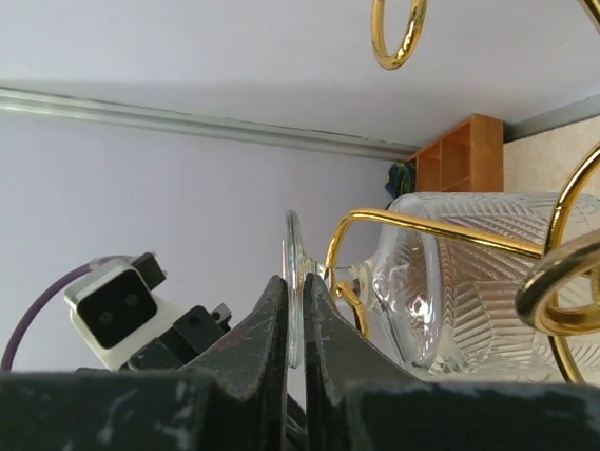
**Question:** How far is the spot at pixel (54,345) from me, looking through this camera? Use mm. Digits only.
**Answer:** 759

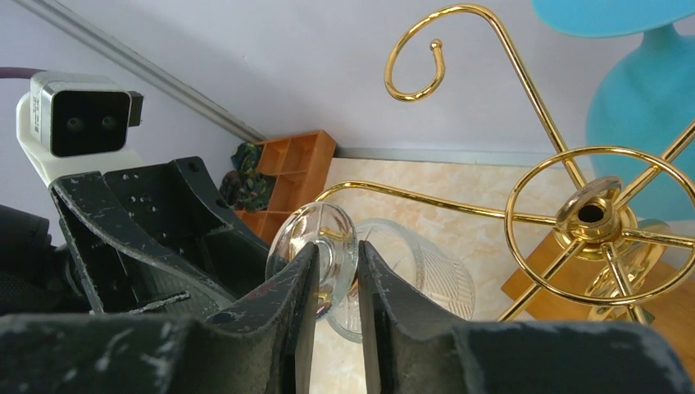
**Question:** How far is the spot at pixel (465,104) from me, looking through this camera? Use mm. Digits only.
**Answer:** 453

